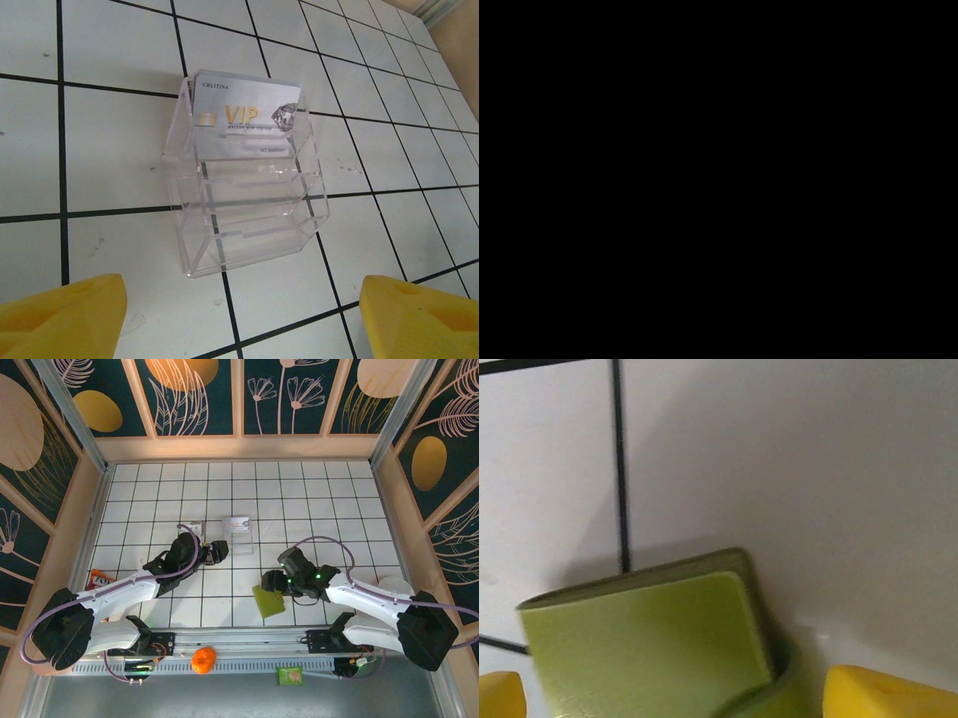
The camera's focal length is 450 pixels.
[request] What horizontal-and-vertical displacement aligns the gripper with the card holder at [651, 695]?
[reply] 5 millimeters to the left; 17 millimeters down.
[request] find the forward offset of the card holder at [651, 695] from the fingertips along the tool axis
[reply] 15 millimeters.
